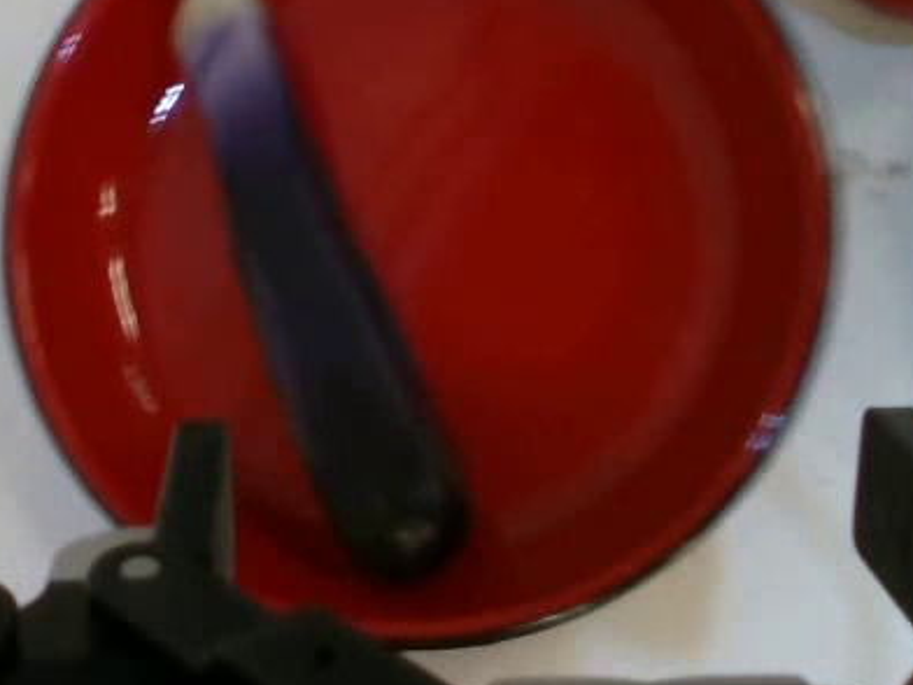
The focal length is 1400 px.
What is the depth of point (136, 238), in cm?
45.7
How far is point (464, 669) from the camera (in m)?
0.406
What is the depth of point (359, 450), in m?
0.385
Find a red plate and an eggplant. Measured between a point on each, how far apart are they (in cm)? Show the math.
Red plate: at (627, 164), depth: about 42.0 cm
Eggplant: at (315, 283), depth: about 40.6 cm
Offset across the image: about 9.9 cm
Depth offset = 42.0 - 40.6 = 1.4 cm
Straight-line distance = sqrt(offset across the image^2 + depth offset^2) = sqrt(9.9^2 + 1.4^2) = 10.0 cm
